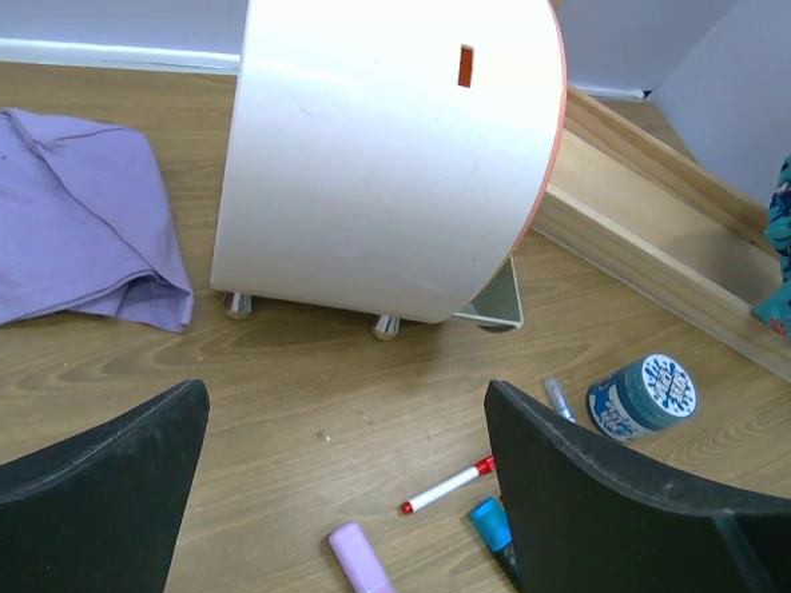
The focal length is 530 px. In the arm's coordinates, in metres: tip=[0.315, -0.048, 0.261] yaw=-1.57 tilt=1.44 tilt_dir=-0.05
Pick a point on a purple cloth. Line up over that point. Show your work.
Purple cloth: pixel (52, 210)
Spot straight below the gripper: (235, 540)
Gap right in the picture ≈ -0.162 m
Gap up in the picture ≈ 0.207 m
Picture right, in the arm's axes = (cos(yaw), sin(yaw)) = (cos(-1.57), sin(-1.57)) = (0.001, -1.000)
Picture up, in the arm's axes = (-sin(yaw), cos(yaw)) = (1.000, 0.001)
Move = gap right × picture right + gap up × picture up = -0.162 × (0.001, -1.000) + 0.207 × (1.000, 0.001) = (0.207, 0.162) m
Goal = tip + move = (0.315, -0.048) + (0.207, 0.162) = (0.522, 0.114) m
Length of the move = √(0.207² + 0.162²) = 0.263 m
Lined up to begin with (within 0.02 m)? 0.263 ≥ 0.02, so no
